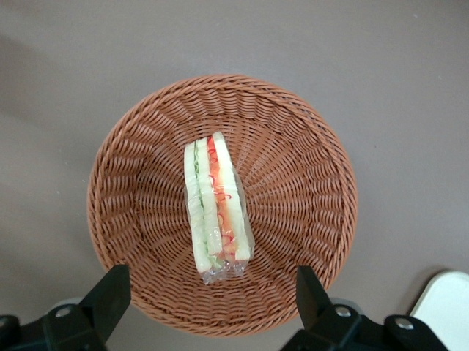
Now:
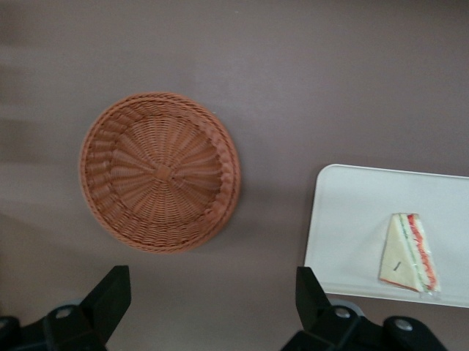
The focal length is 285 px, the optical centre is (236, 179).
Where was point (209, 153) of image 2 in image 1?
[300, 201]
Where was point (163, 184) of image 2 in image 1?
hidden
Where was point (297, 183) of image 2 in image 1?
[396, 280]
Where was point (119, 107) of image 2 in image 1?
[205, 86]
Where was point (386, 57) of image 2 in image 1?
out of view
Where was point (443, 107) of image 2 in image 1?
out of view
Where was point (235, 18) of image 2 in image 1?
[410, 24]
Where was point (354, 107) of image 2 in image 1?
out of view
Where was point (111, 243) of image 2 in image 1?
[97, 278]
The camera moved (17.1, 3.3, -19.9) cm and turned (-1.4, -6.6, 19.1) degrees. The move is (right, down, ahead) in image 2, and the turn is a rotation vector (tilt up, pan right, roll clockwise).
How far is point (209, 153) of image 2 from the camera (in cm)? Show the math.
Same point in image 1: (300, 201)
Lens distortion: small
Corrected for the turn = (300, 201) rotated by (1.4, 6.6, -19.1) degrees = (338, 166)
Disparity in x = 338 - 209 = 129 px
Pixels from centre = 338 - 236 = 102 px
Depth = (focal length × move right - pixels from centre × move ahead) / disparity = (285 × 17.1 - 102 × (-19.9)) / 129 = (4873.5 - (-2029.8)) / 129 = 6903.3 / 129 = 53.5 cm
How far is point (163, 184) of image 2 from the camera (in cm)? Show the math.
Same point in image 1: hidden, so can't triangulate
Depth ≈ 54.9 cm
